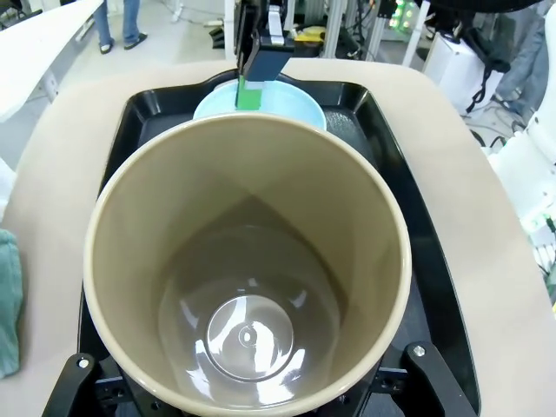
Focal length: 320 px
**Using depth, how far is point [133, 19] from point [308, 24] in cm?**
133.7

**Please identify which of point [43, 177] and point [308, 24] is nearest the camera.**
point [43, 177]

**Which one is farther, camera-wise: point [133, 19] or point [23, 164]?**
point [133, 19]

